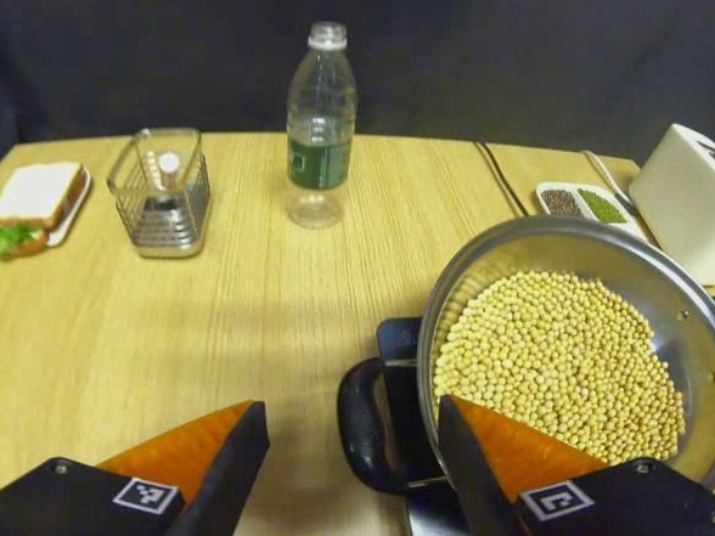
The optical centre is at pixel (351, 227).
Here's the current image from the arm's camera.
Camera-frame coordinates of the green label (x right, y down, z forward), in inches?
-1.2, -2.6, 13.6
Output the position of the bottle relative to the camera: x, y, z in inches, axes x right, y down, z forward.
-0.9, -5.0, 11.8
